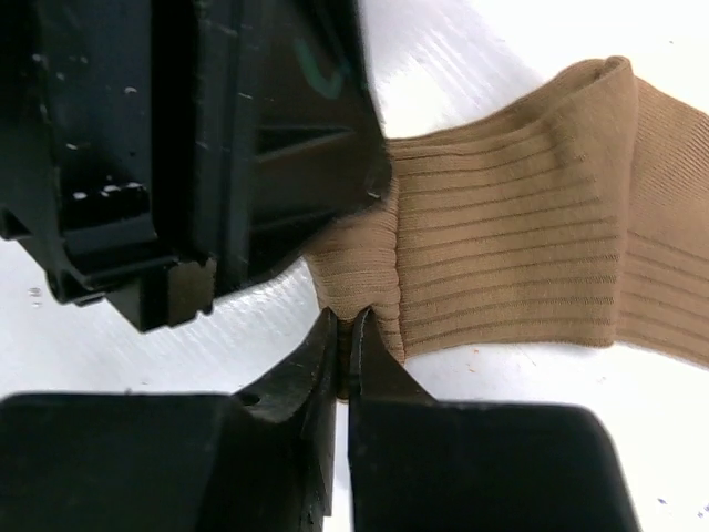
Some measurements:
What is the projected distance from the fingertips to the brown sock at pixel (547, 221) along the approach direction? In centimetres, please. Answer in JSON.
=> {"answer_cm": 2.6}
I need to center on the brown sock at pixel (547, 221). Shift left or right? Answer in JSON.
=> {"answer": "right"}
